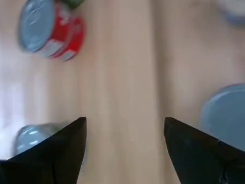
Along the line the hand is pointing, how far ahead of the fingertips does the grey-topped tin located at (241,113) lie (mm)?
approximately 62 millimetres
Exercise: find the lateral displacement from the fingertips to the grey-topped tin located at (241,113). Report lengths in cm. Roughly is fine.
12 centimetres to the right
